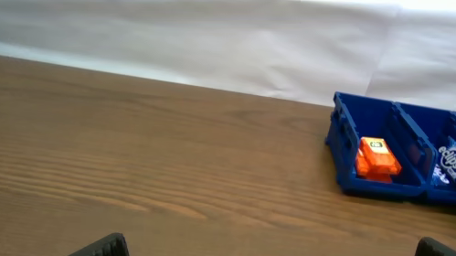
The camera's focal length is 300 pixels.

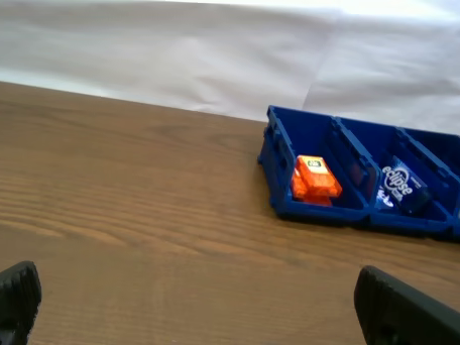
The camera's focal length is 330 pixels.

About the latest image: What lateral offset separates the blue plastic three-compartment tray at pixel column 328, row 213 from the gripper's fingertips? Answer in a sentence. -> The lateral move that lines the hand up with the blue plastic three-compartment tray at pixel column 328, row 213 is 140 millimeters to the right.
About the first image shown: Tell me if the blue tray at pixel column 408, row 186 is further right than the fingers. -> Yes.
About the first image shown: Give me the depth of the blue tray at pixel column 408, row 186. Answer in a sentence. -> The distance from the camera to the blue tray at pixel column 408, row 186 comes out to 367 millimeters.
